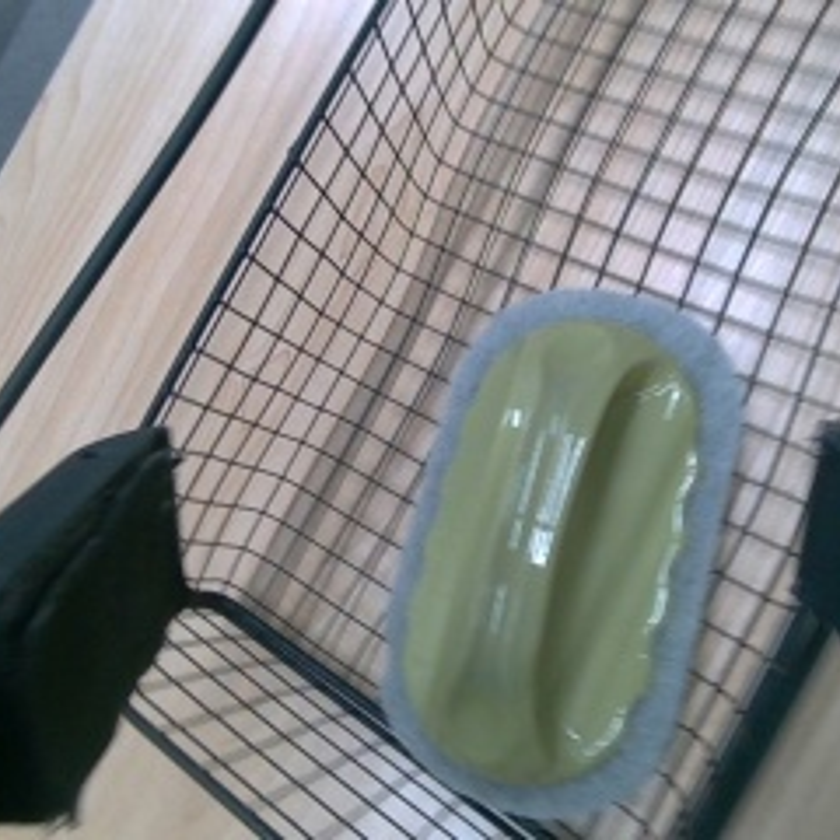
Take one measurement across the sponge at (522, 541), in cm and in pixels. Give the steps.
Physical span ~ 7.4 cm
Endpoints: (417, 518), (704, 583)
Span in pixels = sqrt((704 - 417)**2 + (583 - 518)**2) = 294 px
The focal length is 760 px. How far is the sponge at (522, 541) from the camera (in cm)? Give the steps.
Distance = focal length * physical span / span in pixels = 760 * 7.4 / 294 = 19.1 cm
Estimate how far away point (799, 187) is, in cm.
21.4
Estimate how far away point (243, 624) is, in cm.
24.5
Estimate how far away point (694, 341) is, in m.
0.198
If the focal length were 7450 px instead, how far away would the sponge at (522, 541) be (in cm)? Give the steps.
Distance = focal length * physical span / span in pixels = 7450 * 7.4 / 294 = 187.5 cm
